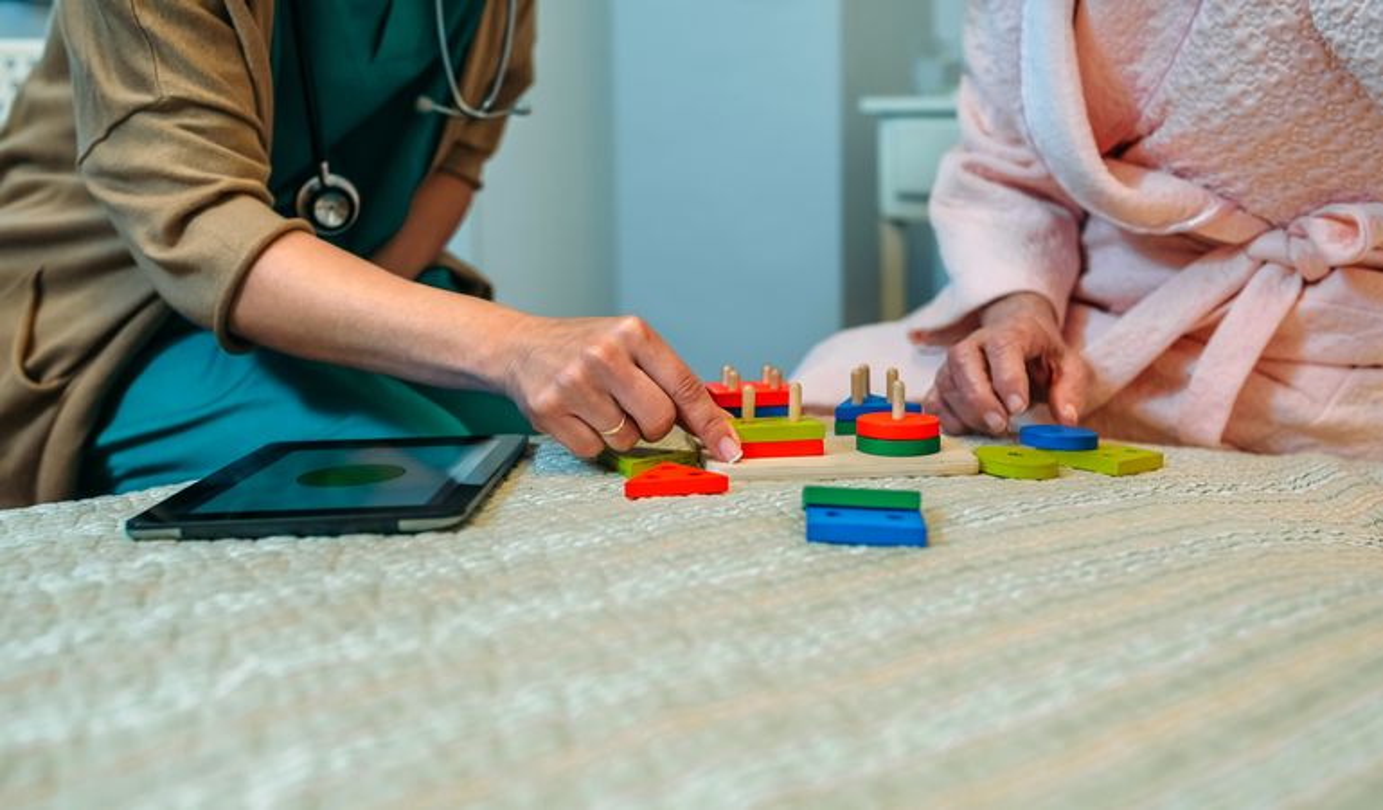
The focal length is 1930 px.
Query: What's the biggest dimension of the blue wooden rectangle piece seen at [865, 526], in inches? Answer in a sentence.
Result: The object referred to as the blue wooden rectangle piece seen at [865, 526] is roughly 2.3 inches long.
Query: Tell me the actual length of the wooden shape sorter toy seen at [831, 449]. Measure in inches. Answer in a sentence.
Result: In real life, the wooden shape sorter toy seen at [831, 449] is about 6.5 inches long.
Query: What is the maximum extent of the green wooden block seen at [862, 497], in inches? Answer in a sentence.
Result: The estimate for the length of the green wooden block seen at [862, 497] is 2.5 inches.
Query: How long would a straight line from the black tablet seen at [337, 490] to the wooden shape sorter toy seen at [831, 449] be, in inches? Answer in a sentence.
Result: The distance separating the black tablet seen at [337, 490] and the wooden shape sorter toy seen at [831, 449] is roughly 12.3 inches.
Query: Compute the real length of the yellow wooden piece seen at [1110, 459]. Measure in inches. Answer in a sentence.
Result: The actual length of the yellow wooden piece seen at [1110, 459] is close to 2.7 inches.
